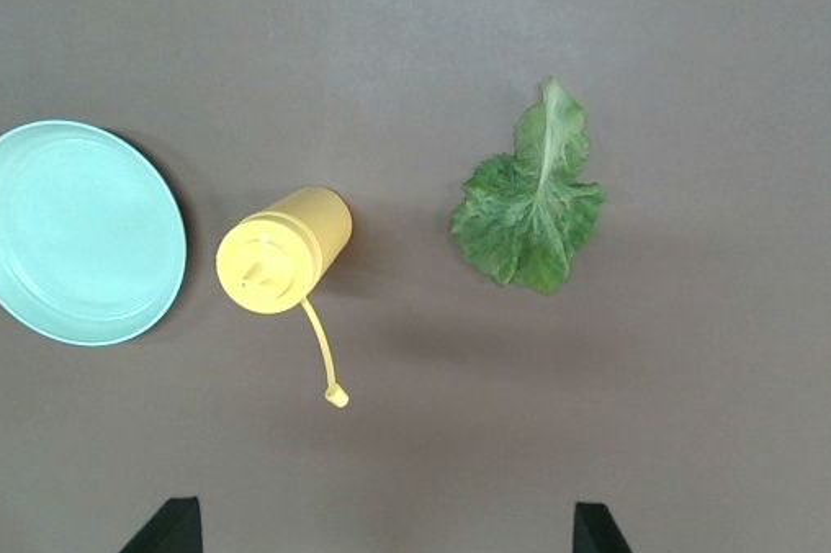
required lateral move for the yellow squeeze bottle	left
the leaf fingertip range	15.5 inches
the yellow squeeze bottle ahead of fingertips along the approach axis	9.1 inches
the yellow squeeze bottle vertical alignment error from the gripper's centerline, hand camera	2.1 inches up
